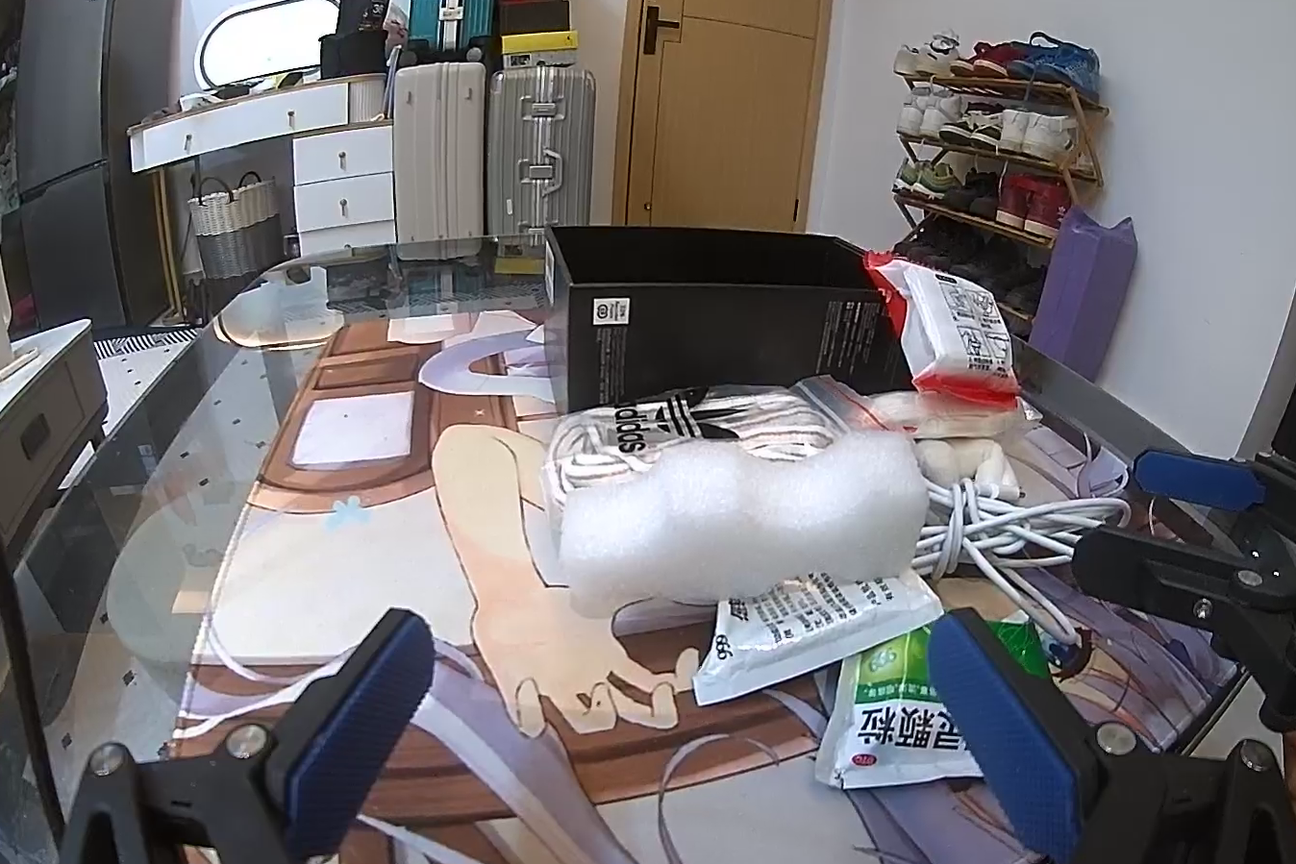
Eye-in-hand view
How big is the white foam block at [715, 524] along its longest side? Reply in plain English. Approximately 9.0 centimetres.
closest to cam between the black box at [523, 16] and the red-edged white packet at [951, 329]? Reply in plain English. I'd say the red-edged white packet.
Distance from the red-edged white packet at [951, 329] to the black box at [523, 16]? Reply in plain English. roughly 199.8 centimetres
